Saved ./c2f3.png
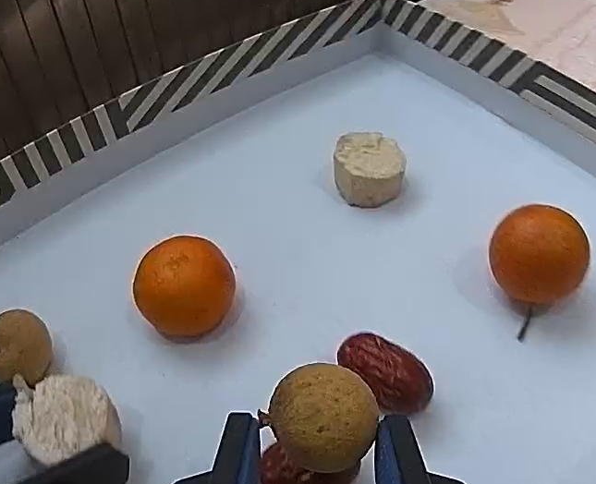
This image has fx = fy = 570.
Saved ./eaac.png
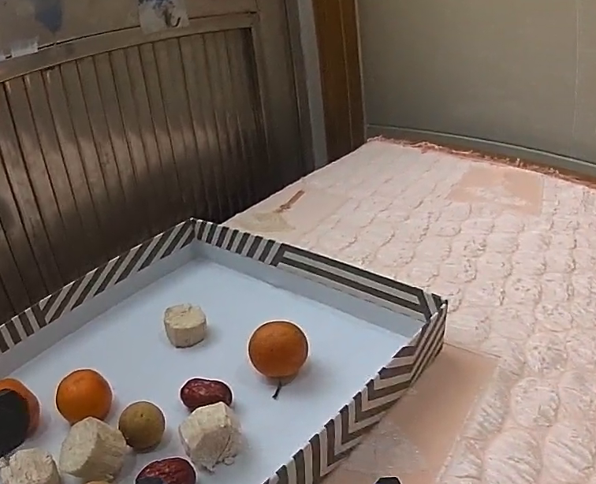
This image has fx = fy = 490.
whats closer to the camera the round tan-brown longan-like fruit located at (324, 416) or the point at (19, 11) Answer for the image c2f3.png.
Measured from the camera, the closer of the round tan-brown longan-like fruit located at (324, 416) and the point at (19, 11) is the round tan-brown longan-like fruit located at (324, 416).
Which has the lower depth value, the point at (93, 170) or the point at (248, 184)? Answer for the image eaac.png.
For the point at (93, 170) versus the point at (248, 184), closer to the camera is the point at (93, 170).
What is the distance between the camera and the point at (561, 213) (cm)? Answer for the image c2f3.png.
The camera depth at the point at (561, 213) is 16.2 centimetres.
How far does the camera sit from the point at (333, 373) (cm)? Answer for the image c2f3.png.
The point at (333, 373) lies at roughly 11.8 centimetres from the camera.
